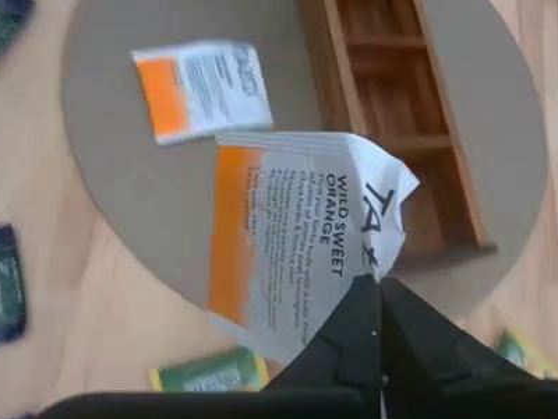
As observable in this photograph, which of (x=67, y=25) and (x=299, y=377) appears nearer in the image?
(x=299, y=377)

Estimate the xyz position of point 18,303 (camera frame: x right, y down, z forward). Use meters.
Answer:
(-0.143, 0.053, 0.268)

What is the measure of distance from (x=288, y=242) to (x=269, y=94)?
22.8 cm

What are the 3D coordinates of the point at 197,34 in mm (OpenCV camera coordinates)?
(-57, -126, 339)

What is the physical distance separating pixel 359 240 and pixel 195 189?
8.24 inches

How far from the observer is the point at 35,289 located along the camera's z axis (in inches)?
10.76

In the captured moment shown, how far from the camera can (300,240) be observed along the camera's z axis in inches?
4.92

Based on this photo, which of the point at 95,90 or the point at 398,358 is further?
the point at 95,90

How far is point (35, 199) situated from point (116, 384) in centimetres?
11.9

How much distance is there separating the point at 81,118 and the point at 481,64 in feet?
1.06

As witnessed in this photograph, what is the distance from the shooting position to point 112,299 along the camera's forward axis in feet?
0.91

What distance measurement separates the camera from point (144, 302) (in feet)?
0.92

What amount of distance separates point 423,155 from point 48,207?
239 millimetres

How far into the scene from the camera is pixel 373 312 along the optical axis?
8.2 centimetres

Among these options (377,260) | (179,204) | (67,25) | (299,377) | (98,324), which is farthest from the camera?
(67,25)

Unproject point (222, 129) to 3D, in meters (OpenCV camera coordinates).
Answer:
(-0.037, -0.054, 0.318)

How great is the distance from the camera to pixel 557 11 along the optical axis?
42.6 centimetres

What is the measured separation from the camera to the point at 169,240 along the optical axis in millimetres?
293

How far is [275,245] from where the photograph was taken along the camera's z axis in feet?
0.43

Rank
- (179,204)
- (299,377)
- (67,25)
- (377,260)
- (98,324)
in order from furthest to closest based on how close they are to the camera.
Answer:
(67,25) > (179,204) > (98,324) > (377,260) > (299,377)

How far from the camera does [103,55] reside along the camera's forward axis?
321 mm

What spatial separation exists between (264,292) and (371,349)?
66 millimetres

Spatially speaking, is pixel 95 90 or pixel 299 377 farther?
pixel 95 90
